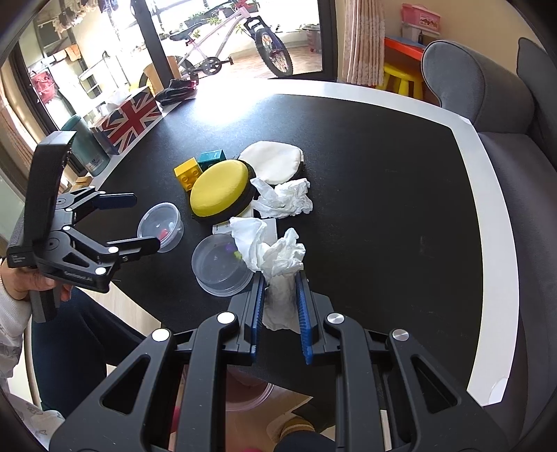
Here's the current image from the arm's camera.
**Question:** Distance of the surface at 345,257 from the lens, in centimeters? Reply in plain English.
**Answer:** About 19.2 centimetres.

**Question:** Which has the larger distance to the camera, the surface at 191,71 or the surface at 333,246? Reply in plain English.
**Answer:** The surface at 191,71 is deeper.

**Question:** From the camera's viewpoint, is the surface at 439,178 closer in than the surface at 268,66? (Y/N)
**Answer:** Y

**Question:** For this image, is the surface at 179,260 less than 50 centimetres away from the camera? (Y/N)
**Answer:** Y

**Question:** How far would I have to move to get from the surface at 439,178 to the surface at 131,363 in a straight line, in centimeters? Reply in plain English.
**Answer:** roughly 33.6 centimetres

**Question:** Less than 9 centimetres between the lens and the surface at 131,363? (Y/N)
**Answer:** Y

